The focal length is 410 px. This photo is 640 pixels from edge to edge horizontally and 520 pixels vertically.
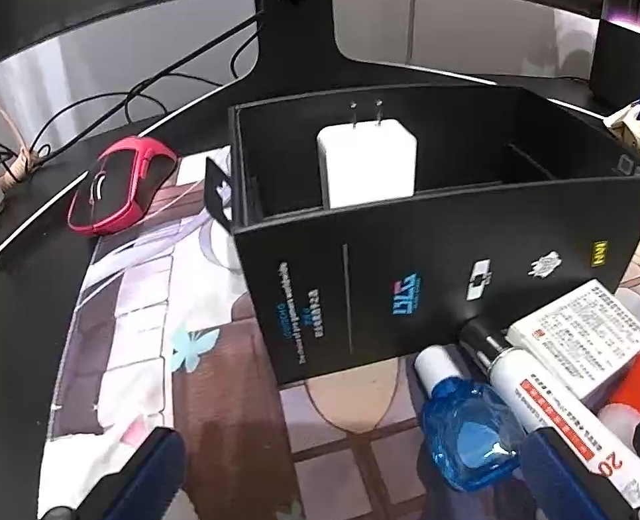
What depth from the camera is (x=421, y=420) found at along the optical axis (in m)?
0.13

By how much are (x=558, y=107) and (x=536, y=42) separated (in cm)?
48.4

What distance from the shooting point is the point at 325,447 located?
13.1 cm

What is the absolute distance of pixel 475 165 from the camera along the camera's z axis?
0.24 meters

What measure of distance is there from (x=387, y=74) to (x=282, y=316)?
1.316 ft

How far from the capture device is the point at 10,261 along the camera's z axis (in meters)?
0.25

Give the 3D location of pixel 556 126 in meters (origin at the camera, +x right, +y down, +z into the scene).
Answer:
(0.129, -0.079, 0.192)

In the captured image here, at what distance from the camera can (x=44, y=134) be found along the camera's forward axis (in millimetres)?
470

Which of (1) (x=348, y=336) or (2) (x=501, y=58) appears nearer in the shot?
(1) (x=348, y=336)

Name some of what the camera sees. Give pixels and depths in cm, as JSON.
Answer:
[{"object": "orange cap", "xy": [631, 386], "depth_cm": 11.3}, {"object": "white charger", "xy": [365, 164], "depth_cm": 19.4}, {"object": "white tube", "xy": [562, 416], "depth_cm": 9.9}, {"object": "red mouse", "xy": [118, 191], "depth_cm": 24.5}, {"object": "white carton", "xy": [582, 330], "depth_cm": 13.5}, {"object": "small blue bottle", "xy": [466, 436], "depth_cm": 11.3}]

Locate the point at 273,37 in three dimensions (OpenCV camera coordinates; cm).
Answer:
(-5.6, -25.3, 41.1)

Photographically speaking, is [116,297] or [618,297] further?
[116,297]

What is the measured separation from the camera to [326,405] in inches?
5.69

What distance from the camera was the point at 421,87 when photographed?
205 millimetres

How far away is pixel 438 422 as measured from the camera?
0.12m

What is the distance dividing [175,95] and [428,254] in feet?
1.47

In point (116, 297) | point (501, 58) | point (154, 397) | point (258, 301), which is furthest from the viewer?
point (501, 58)

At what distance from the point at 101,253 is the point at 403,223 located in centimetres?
20.7
